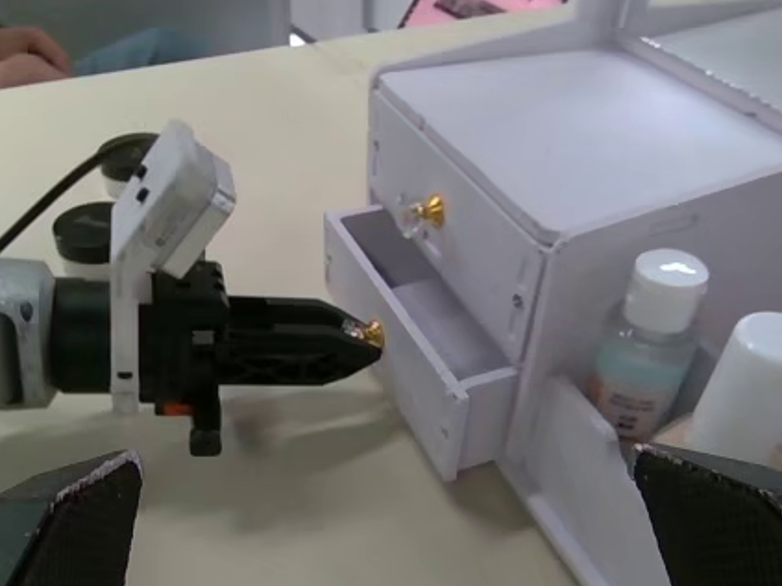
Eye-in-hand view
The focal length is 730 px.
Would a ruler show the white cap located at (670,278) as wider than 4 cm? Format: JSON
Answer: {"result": false}
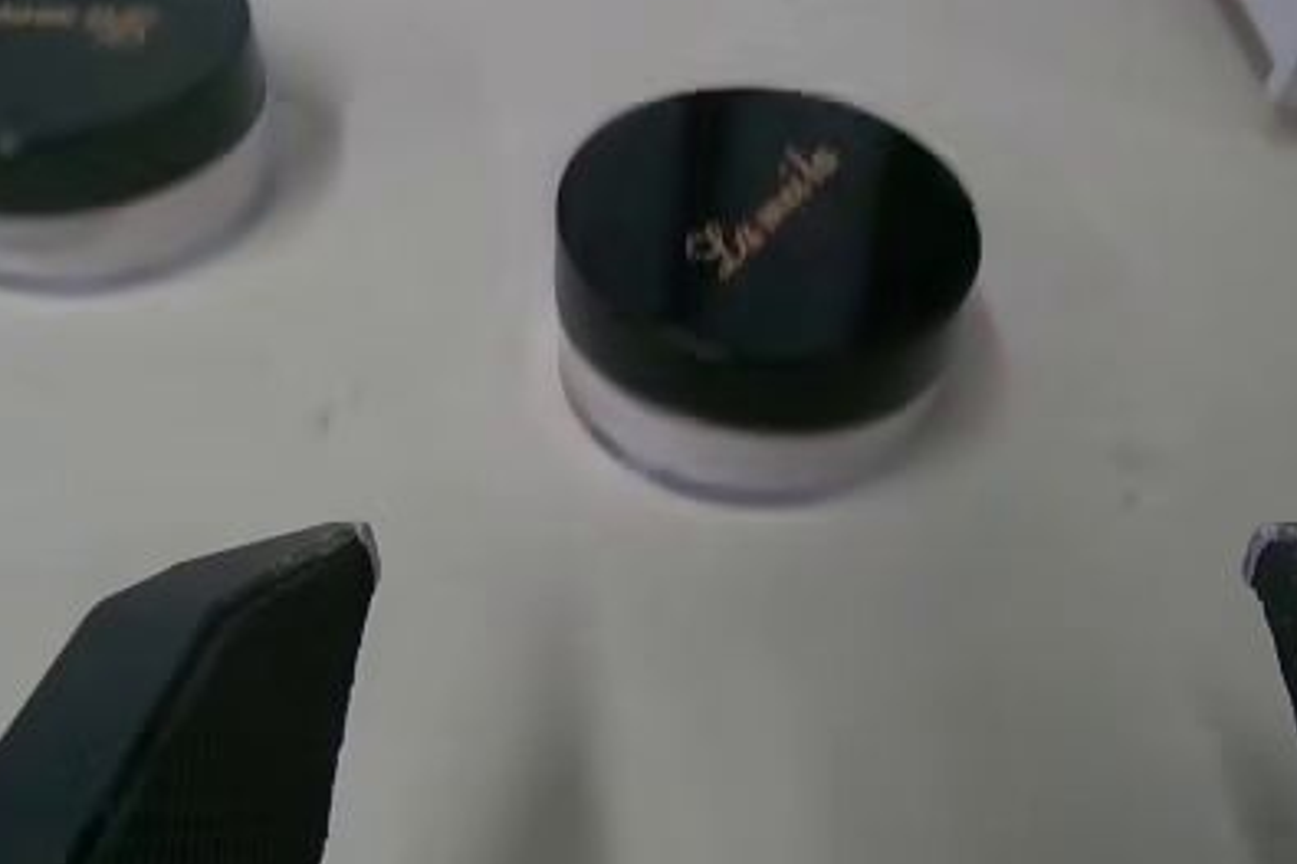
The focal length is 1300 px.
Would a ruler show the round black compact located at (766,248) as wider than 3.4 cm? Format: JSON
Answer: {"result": true}
